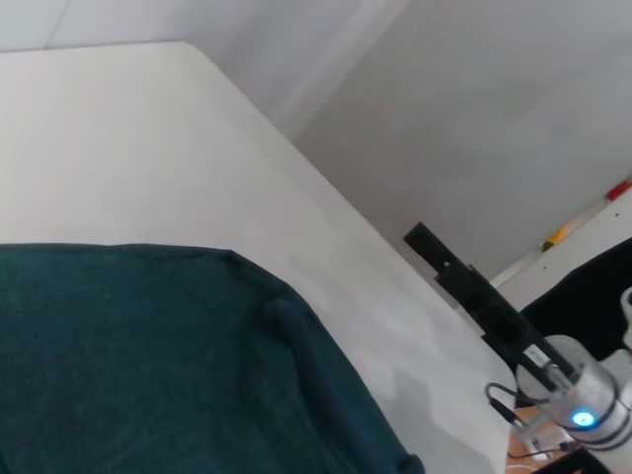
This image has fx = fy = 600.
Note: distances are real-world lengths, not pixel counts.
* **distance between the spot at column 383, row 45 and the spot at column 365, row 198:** 42 centimeters
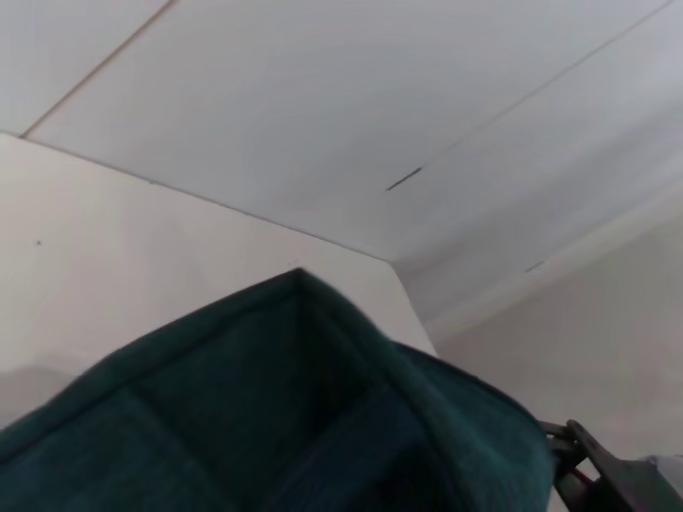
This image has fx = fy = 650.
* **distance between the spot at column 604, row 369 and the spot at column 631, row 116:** 98 centimeters
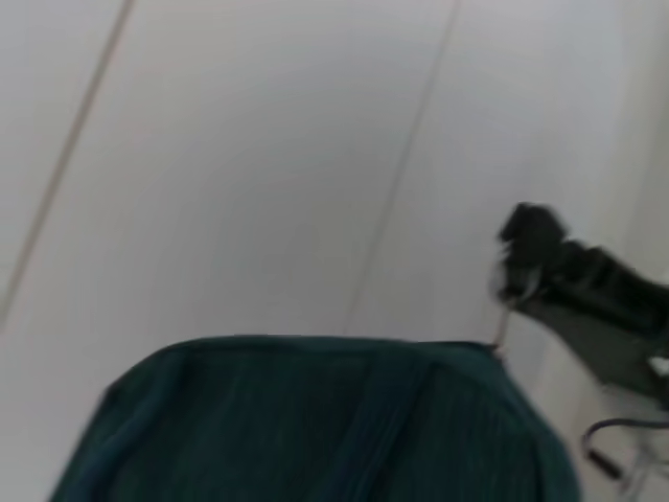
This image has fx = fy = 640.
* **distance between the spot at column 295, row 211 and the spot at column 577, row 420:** 127 centimeters
